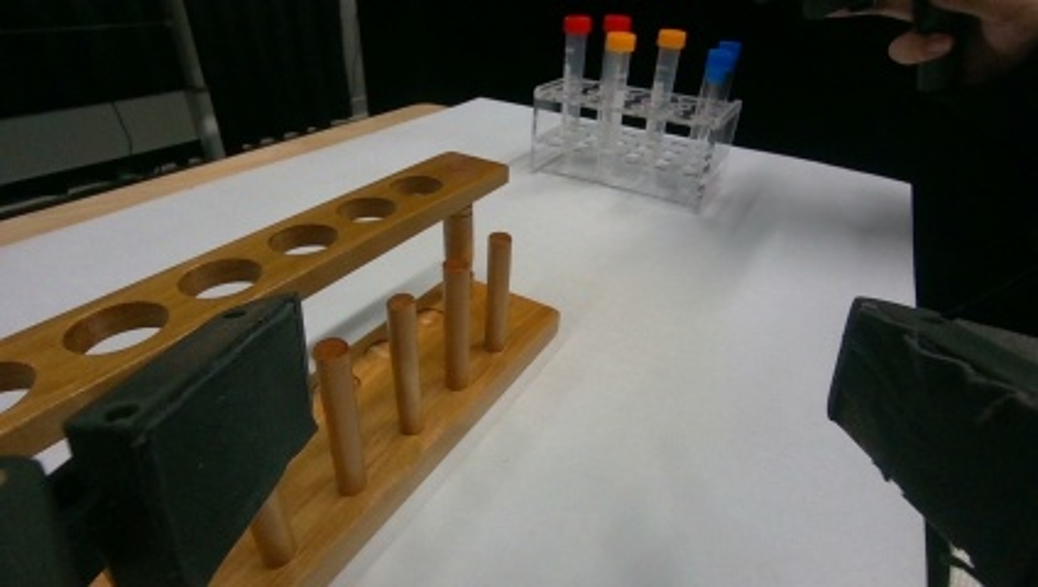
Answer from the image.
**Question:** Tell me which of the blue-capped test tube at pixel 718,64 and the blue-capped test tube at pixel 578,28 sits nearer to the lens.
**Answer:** the blue-capped test tube at pixel 718,64

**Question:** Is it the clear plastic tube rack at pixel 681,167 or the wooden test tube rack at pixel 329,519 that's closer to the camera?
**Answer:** the wooden test tube rack

